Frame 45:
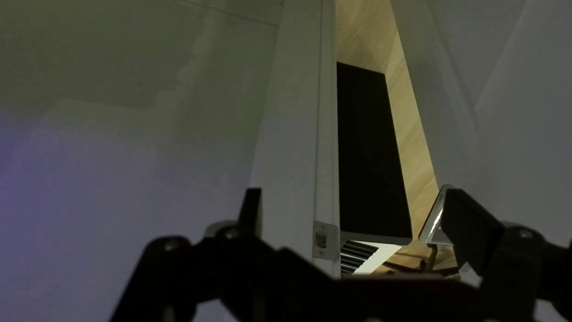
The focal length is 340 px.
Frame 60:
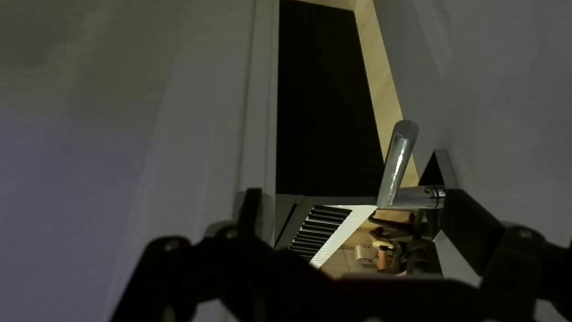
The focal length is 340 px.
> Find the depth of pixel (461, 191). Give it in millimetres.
around 148 mm
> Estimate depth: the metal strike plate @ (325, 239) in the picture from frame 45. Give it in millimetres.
around 473 mm
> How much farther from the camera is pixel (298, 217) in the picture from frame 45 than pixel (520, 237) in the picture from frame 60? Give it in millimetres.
379 mm
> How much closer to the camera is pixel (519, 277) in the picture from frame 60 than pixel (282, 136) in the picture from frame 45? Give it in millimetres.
513 mm
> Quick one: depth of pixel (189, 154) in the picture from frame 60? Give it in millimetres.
around 379 mm
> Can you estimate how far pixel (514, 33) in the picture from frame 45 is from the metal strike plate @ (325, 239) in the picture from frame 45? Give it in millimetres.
around 347 mm
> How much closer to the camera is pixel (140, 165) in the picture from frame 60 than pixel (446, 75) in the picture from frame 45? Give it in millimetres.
170 mm
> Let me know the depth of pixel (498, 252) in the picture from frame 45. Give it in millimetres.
around 97 mm
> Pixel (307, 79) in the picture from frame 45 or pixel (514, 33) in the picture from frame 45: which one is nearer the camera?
pixel (514, 33) in the picture from frame 45
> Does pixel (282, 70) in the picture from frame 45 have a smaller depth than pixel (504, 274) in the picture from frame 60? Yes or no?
no
